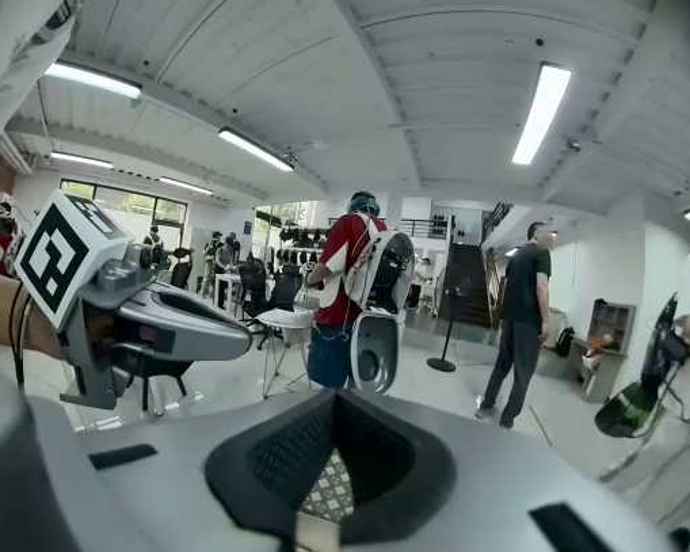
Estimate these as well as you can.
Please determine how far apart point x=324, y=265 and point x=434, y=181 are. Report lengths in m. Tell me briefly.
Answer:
It's about 3.17 m.
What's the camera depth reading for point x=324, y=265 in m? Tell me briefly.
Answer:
Looks like 1.05 m.
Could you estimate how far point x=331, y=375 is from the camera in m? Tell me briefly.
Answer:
Close to 1.06 m.
